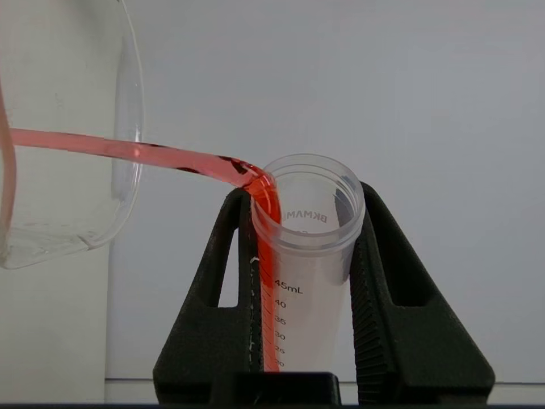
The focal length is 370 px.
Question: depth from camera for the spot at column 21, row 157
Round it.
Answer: The depth is 0.23 m.

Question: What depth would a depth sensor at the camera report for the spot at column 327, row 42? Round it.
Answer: The spot at column 327, row 42 sits about 0.38 m away.

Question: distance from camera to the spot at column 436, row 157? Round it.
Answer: About 0.37 m.

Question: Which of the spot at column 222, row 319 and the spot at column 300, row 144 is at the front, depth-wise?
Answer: The spot at column 222, row 319 is closer to the camera.

